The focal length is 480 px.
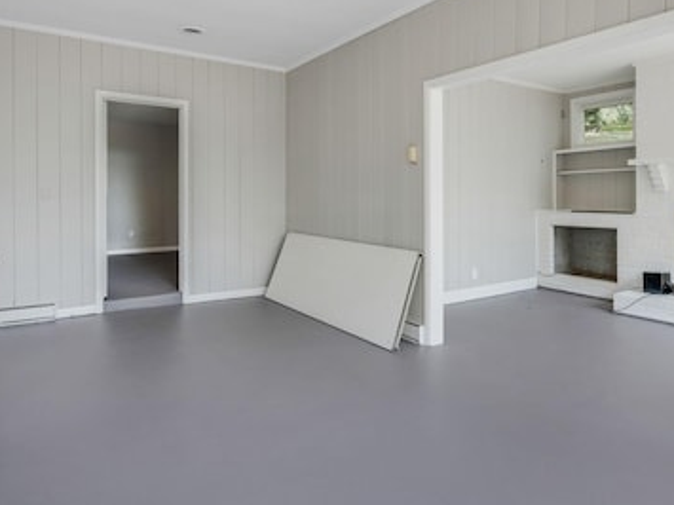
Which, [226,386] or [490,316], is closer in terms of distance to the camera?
[226,386]

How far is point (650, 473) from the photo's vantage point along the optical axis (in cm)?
217

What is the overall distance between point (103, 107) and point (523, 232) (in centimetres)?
512

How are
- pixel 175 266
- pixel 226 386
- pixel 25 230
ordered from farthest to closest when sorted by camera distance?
pixel 175 266 → pixel 25 230 → pixel 226 386

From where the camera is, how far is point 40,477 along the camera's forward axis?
2.27m

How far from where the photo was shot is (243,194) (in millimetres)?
5706

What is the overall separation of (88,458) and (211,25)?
12.0 feet

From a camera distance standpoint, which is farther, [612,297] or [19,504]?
[612,297]

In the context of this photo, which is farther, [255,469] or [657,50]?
[657,50]

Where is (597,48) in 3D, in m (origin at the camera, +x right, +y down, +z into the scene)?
(1.53, -1.20, 2.59)

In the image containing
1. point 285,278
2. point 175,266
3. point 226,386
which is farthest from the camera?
point 175,266

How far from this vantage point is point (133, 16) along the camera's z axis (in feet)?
13.5

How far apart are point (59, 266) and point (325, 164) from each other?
282cm

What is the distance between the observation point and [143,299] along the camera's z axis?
5.32 metres

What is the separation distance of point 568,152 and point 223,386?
540cm

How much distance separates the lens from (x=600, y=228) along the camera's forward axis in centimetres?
595

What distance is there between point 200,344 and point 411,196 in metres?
2.13

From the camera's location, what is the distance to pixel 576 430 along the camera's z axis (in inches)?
100

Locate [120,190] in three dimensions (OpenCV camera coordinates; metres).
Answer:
(-4.01, -1.21, 9.00)

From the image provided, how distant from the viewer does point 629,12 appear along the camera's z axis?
2359 millimetres

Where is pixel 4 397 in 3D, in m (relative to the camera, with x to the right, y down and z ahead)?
(-1.98, 0.84, 3.08)

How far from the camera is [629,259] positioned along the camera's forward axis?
5259 millimetres

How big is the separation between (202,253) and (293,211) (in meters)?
1.16
